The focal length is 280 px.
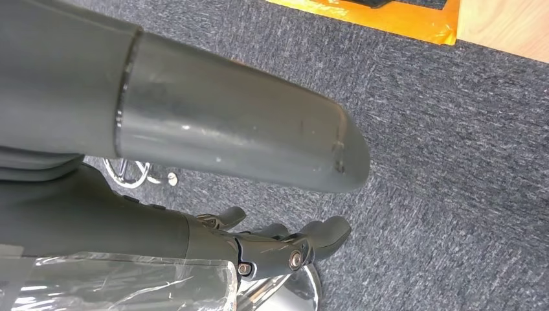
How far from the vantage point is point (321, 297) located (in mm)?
767

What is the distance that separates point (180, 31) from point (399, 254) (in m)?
0.908

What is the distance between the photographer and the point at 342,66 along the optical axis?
658 mm

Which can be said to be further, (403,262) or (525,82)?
(403,262)

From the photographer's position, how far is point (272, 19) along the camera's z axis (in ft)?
2.408

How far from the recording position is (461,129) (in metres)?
0.554

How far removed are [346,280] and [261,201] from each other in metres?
0.313

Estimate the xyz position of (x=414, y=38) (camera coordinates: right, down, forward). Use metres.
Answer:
(0.291, -0.251, 0.573)

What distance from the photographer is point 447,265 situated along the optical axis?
60.1cm

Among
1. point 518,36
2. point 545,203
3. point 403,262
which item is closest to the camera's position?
point 518,36

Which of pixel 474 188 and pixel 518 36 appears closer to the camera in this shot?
pixel 518 36

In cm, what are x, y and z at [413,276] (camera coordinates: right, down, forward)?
(32.4, 27.2, 64.2)

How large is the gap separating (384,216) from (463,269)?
187 millimetres

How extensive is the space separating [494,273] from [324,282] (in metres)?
0.386

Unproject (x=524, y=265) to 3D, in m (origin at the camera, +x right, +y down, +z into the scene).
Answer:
(0.484, 0.204, 0.534)

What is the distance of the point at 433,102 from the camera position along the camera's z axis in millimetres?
573

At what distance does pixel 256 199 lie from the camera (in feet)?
2.740

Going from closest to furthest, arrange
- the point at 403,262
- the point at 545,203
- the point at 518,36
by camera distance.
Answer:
the point at 518,36, the point at 545,203, the point at 403,262

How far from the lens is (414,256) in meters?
0.635

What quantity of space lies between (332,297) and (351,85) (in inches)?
22.01

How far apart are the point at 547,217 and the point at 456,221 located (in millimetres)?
142

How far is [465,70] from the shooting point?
1.764 ft

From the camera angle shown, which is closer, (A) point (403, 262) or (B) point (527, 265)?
(B) point (527, 265)
